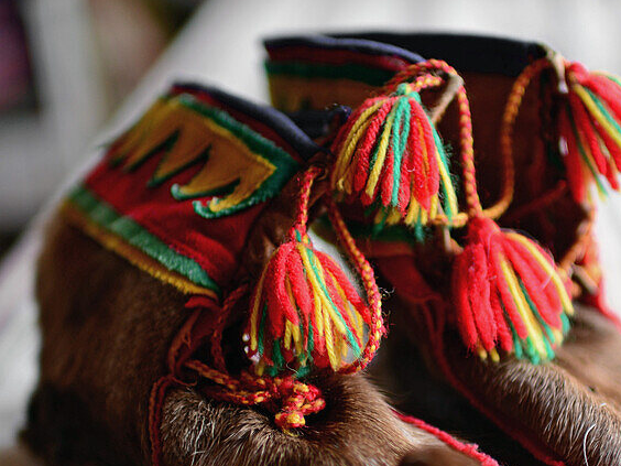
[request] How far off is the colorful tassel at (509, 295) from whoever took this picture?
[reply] 386 millimetres.
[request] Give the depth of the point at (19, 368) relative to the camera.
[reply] 568 millimetres.
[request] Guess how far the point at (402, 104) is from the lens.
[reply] 372 millimetres.
